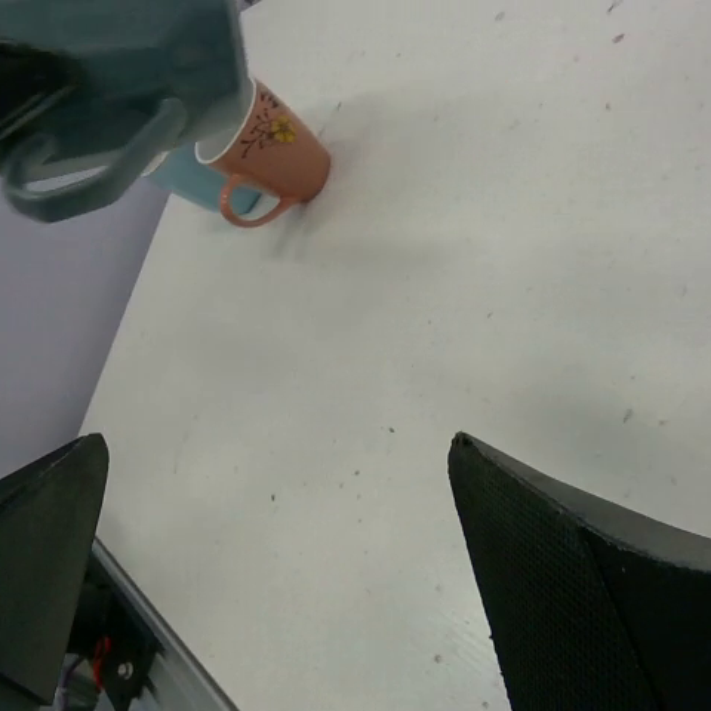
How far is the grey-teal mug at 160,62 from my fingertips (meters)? approximately 0.15 m
